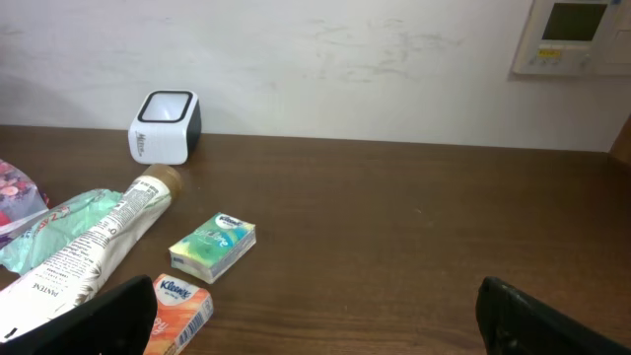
Relative to the camera, the white tube sits at a depth of 265 mm.
The vertical component of the orange pack at (184, 301)'s offset from the gripper axis, in the wrist image, is 132 mm down.
The approach-axis offset between the TCP and the green tissue pack at (204, 254) is 173 mm.
To line up with the green tissue pack at (204, 254), the gripper must shift left.
